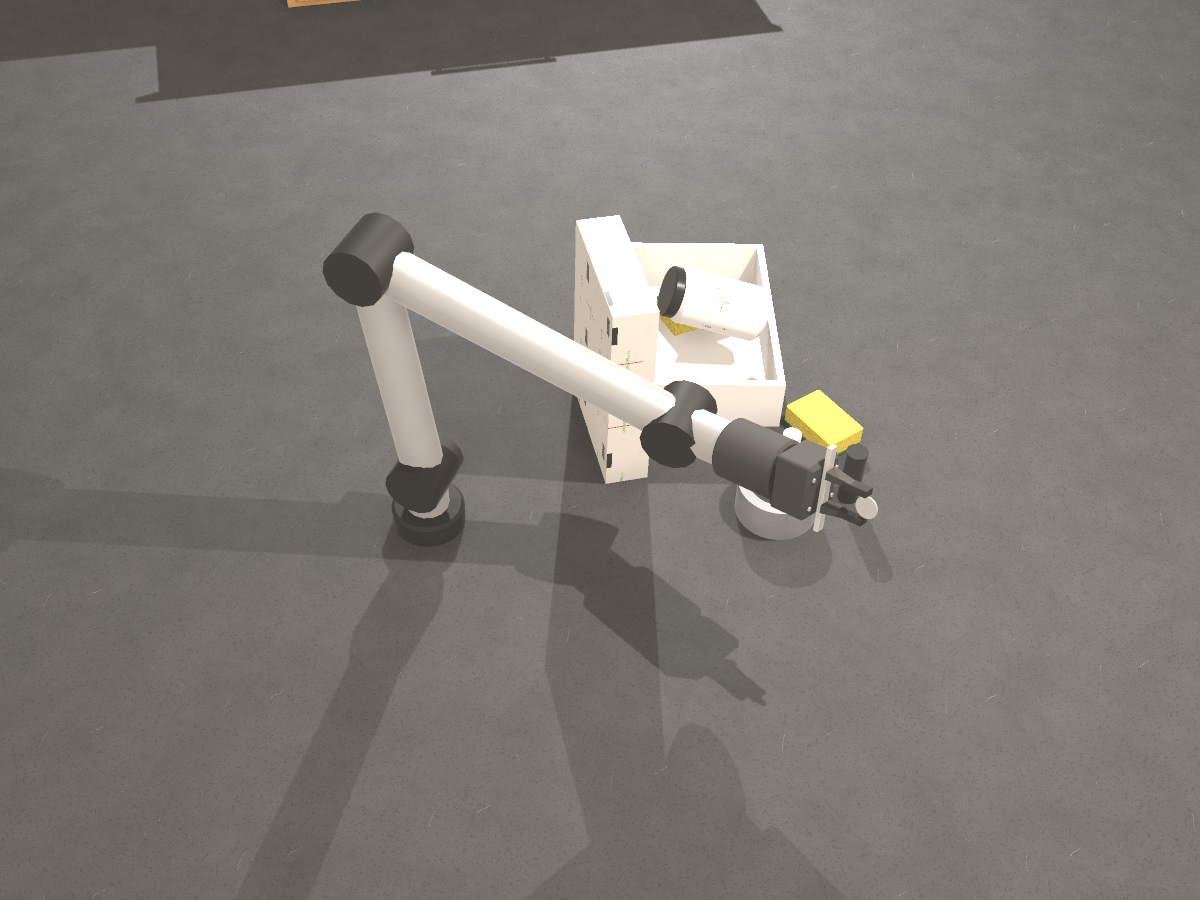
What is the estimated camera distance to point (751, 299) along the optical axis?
5.920 feet

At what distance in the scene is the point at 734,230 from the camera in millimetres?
2113

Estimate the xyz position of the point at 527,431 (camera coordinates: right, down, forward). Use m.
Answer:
(-0.096, -0.024, 1.793)

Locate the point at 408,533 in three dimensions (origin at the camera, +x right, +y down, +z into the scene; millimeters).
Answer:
(-231, 101, 1636)

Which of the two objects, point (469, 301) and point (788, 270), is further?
point (788, 270)

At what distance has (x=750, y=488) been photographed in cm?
144.6

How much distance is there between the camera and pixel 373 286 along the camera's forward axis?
1.38 metres

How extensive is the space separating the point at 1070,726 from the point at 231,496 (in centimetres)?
103.2

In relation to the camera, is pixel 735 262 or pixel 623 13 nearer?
pixel 735 262

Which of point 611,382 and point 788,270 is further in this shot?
point 788,270

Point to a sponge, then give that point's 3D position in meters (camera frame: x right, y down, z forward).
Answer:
(823, 422), at (0.292, -0.036, 1.771)

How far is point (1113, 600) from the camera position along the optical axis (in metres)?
1.62

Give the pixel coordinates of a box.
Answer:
[614,333]

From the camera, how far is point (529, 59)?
2455 mm

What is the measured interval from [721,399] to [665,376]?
0.12 meters

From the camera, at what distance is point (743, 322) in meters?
1.81

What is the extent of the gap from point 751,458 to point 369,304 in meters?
0.43

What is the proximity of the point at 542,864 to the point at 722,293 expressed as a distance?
2.583ft

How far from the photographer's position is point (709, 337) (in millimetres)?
1930
